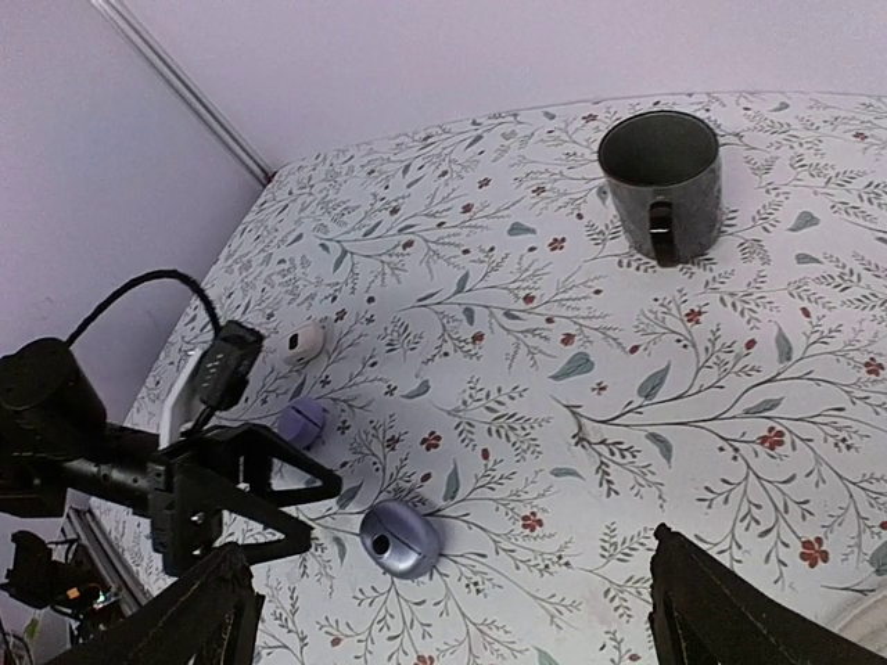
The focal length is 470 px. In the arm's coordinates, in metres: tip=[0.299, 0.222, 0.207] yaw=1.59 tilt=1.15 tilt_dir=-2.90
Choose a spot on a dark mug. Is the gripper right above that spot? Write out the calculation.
Dark mug: pixel (657, 158)
Where the gripper would land: (605, 602)
Offset right in the picture ≈ 0.118 m
Offset up in the picture ≈ 0.288 m
Picture right, in the arm's axes = (cos(yaw), sin(yaw)) = (cos(1.59), sin(1.59)) = (-0.019, 1.000)
Picture up, in the arm's axes = (-sin(yaw), cos(yaw)) = (-1.000, -0.019)
Move = offset right * picture right + offset up * picture up = 0.118 * (-0.019, 1.000) + 0.288 * (-1.000, -0.019) = (-0.290, 0.113) m
Target = tip + move = (0.299, 0.222) + (-0.290, 0.113) = (0.009, 0.335) m
Distance to move = sqrt((-0.290)^2 + 0.113^2) = 0.311 m
Lined up (within 0.02 m)? 0.311 >= 0.02, so no
